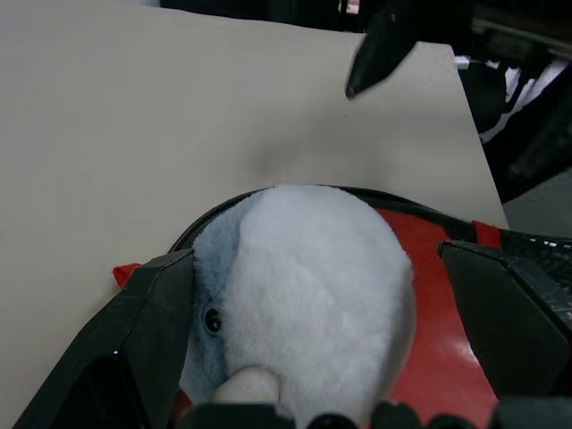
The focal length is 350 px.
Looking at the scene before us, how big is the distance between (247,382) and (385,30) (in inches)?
5.74

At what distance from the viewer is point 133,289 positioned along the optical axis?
74mm

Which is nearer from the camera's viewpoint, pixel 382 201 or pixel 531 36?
pixel 531 36

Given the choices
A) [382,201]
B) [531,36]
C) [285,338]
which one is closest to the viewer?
[285,338]

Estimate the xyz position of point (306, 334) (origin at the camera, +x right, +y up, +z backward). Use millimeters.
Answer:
(5, -25, -76)

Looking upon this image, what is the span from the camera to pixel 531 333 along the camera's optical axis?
0.066 m

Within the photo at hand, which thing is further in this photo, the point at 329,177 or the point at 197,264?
the point at 329,177

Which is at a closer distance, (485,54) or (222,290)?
(222,290)

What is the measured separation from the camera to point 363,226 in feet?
0.318

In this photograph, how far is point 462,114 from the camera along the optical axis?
32.0cm

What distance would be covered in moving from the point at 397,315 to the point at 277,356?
0.033m

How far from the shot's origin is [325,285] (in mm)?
81

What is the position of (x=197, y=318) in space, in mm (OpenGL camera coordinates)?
(-24, -28, -96)

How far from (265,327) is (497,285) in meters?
0.052

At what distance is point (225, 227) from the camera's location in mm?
96

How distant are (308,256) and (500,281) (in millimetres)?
43

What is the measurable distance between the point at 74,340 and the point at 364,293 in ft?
0.200

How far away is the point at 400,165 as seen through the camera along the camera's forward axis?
260 mm

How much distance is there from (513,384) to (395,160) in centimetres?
21.1

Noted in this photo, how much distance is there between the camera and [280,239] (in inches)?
3.35

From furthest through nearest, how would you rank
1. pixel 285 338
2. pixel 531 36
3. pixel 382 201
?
pixel 382 201 → pixel 531 36 → pixel 285 338

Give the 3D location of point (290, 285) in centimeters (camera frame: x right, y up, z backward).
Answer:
(0.1, -1.5, -7.9)

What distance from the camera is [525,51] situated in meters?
0.134
